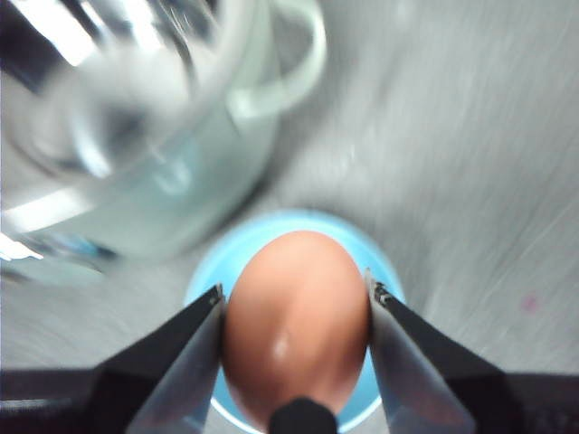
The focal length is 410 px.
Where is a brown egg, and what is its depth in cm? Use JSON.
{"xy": [296, 334], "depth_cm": 10.0}
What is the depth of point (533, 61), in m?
0.311
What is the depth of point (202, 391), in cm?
10.3
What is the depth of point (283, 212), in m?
0.292
